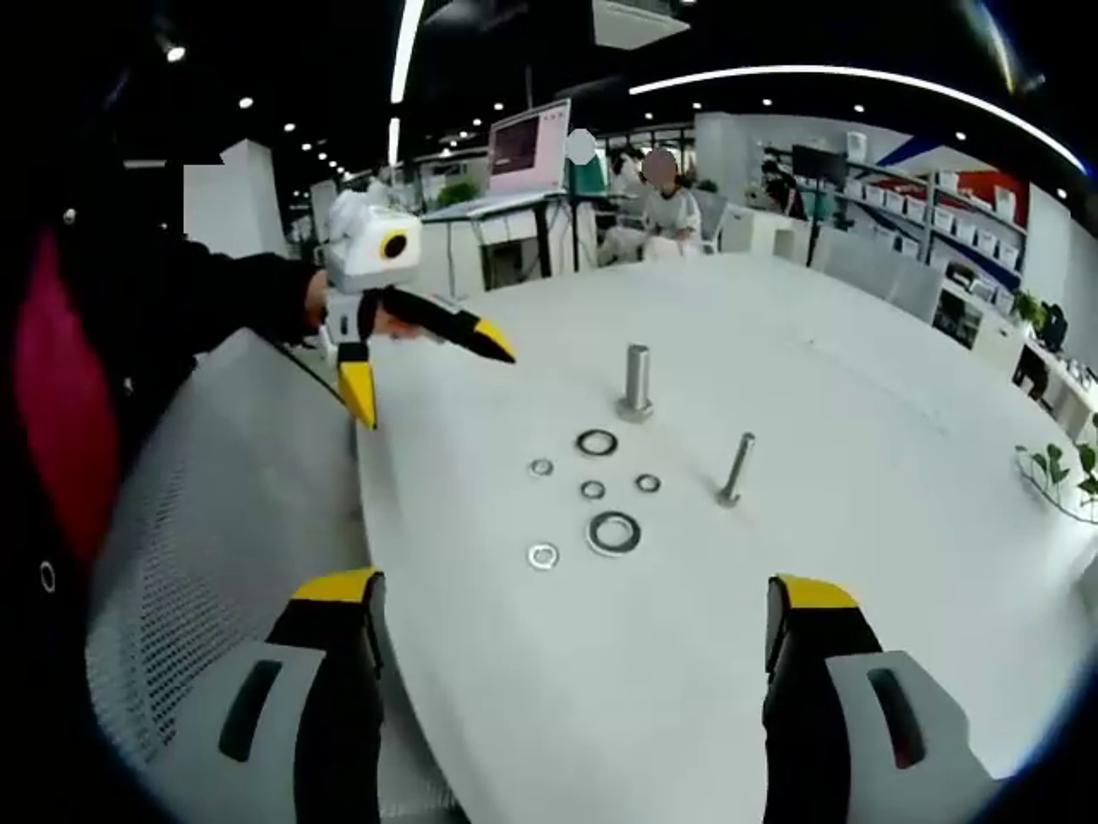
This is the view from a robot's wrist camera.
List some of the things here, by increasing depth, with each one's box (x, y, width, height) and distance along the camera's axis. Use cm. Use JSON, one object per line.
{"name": "metal washer", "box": [527, 542, 32, 30], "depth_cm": 21.7}
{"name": "silver metal bolt", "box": [717, 433, 40, 75], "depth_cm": 23.4}
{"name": "metal washer", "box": [580, 481, 26, 20], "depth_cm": 25.9}
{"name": "metal washer", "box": [635, 474, 27, 20], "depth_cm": 26.0}
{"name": "silver metal bolt", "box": [616, 343, 38, 79], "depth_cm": 31.3}
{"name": "computer monitor", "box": [489, 100, 82, 94], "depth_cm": 73.0}
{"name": "white mesh chair", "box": [691, 189, 40, 65], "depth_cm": 225.5}
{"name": "green potted plant", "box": [437, 179, 42, 30], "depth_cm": 272.8}

